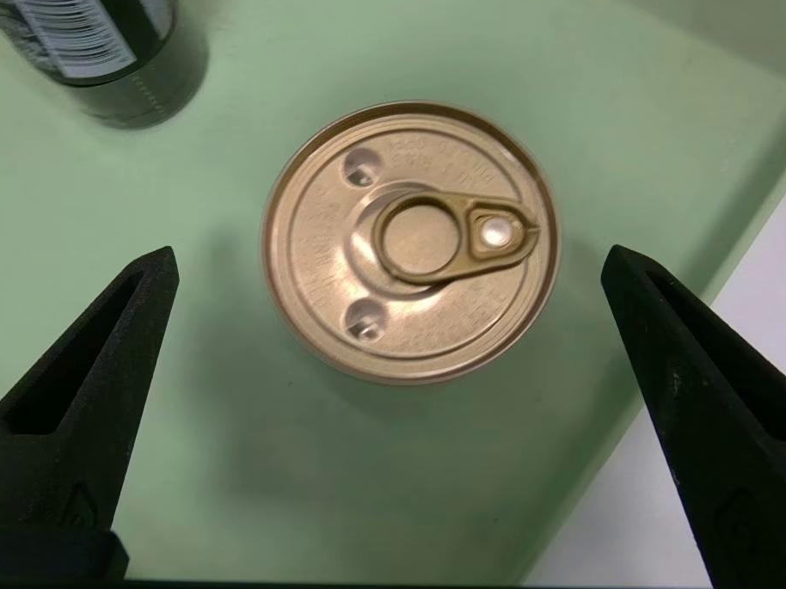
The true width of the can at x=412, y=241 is 6.6 cm.
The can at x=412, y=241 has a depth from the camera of 12.4 cm.
